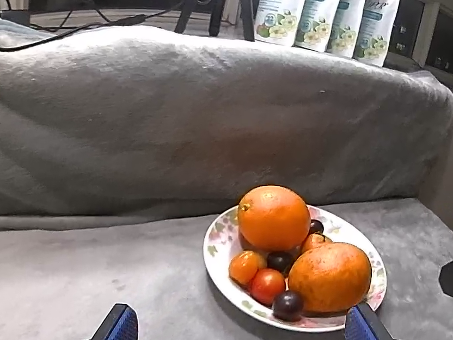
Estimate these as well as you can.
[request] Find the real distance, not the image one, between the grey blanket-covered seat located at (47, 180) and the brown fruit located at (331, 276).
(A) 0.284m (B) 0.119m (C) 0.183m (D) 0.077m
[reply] A
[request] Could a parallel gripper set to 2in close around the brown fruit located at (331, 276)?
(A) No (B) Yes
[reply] A
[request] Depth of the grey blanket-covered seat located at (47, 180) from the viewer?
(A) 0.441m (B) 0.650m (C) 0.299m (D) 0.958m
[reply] C
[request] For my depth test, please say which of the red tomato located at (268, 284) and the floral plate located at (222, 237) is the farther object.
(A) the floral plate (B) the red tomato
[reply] A
